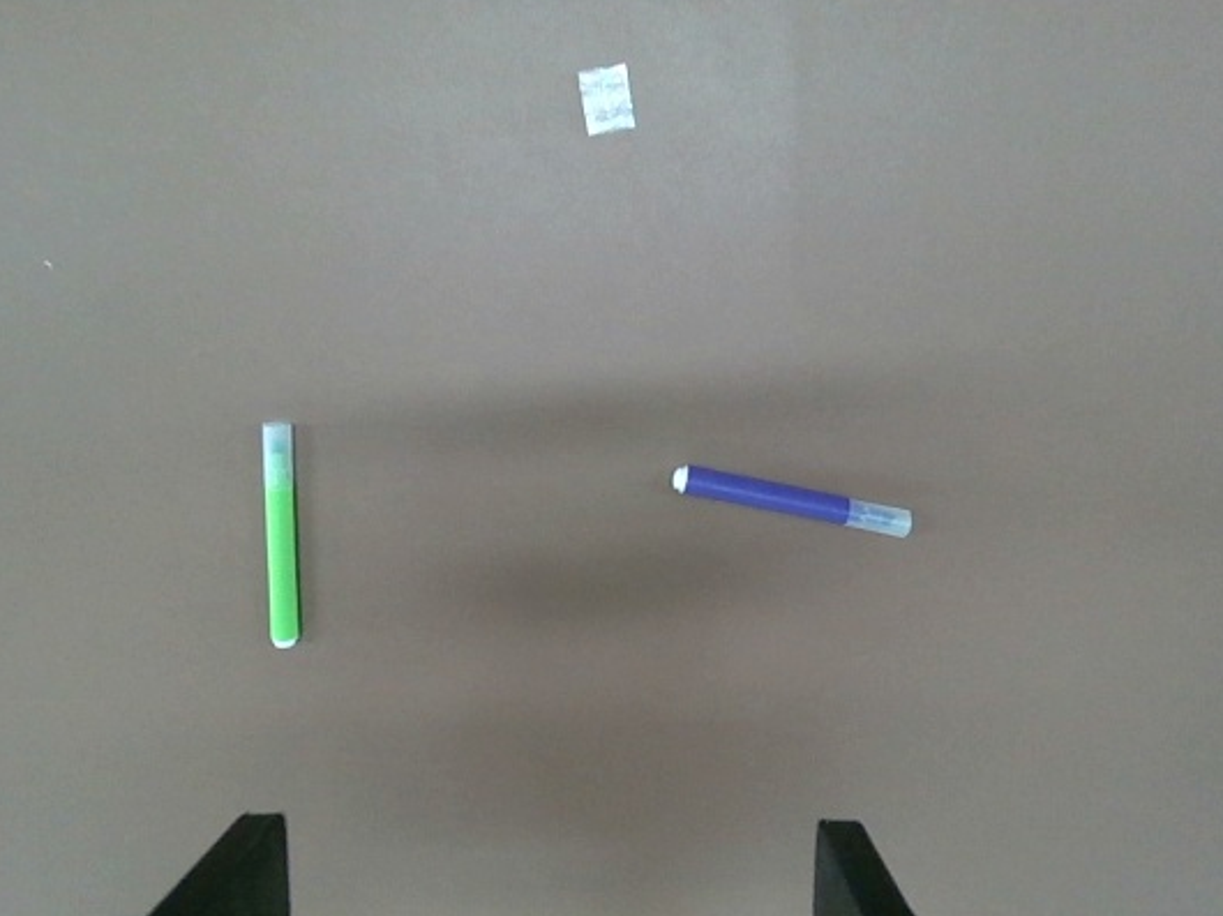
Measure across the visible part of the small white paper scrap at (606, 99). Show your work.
Real span ~ 3.1 cm
Endpoints: (601, 66), (612, 132)
Span in the image = sqrt((612 - 601)**2 + (132 - 66)**2) = 67 px
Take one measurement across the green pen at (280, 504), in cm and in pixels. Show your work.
Real span ~ 13.1 cm
Endpoints: (277, 422), (286, 646)
Span in the image = sqrt((286 - 277)**2 + (646 - 422)**2) = 224 px
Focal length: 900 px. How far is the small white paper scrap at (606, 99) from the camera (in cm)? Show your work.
Depth = focal length * real span / span in the image = 900 * 3.1 / 67 = 41.6 cm
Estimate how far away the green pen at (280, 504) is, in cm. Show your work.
Depth = focal length * real span / span in the image = 900 * 13.1 / 224 = 52.6 cm
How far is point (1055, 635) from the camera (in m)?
0.512
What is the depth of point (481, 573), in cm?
50.9
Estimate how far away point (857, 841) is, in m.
0.138
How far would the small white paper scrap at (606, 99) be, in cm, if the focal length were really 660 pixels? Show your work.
Depth = focal length * real span / span in the image = 660 * 3.1 / 67 = 30.5 cm
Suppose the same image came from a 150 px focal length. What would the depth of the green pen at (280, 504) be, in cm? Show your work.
Depth = focal length * real span / span in the image = 150 * 13.1 / 224 = 8.8 cm
